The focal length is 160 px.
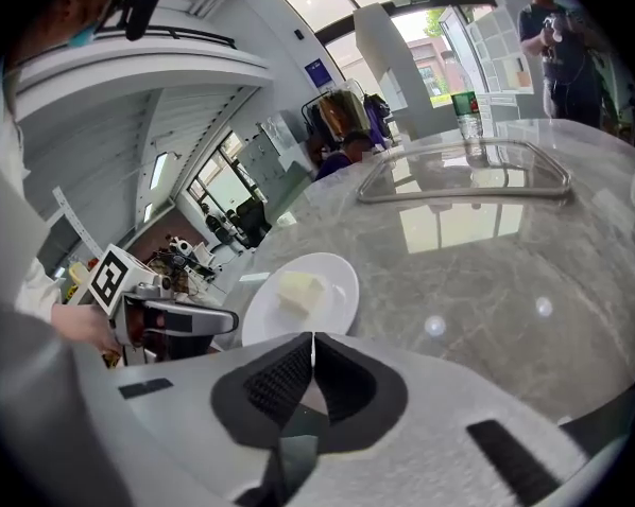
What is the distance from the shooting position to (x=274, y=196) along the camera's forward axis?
324.3 cm

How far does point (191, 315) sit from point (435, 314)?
23.2 centimetres

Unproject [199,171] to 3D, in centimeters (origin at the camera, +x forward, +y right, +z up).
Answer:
(387.8, -359.4, 251.9)

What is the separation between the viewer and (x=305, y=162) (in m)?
2.563

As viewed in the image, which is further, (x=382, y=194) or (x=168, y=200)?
(x=168, y=200)

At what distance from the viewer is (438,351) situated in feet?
0.284

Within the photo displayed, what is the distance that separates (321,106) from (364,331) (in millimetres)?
2881

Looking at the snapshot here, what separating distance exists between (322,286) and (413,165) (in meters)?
0.331

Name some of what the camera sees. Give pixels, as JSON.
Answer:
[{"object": "bottle", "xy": [463, 109]}]

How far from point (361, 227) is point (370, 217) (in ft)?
0.082

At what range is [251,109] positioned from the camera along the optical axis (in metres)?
2.400

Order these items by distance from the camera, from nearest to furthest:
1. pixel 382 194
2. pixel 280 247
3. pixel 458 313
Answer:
pixel 458 313, pixel 382 194, pixel 280 247

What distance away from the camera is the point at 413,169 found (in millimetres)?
287

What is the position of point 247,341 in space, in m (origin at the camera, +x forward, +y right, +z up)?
(0.164, -0.081, -0.102)

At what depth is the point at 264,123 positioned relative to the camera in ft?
7.484

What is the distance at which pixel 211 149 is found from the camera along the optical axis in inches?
127.96

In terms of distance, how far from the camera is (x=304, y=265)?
0.217 metres

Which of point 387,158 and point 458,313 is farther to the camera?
point 387,158
